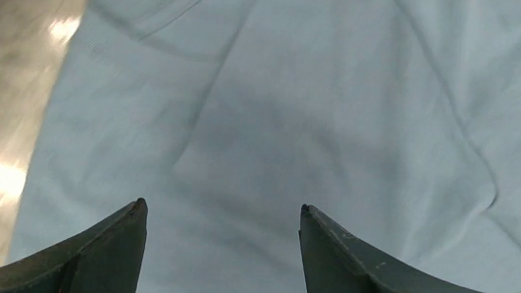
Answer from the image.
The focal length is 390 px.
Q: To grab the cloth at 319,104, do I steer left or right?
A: right
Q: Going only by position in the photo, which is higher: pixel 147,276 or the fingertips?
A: the fingertips
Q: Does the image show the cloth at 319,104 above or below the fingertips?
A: above
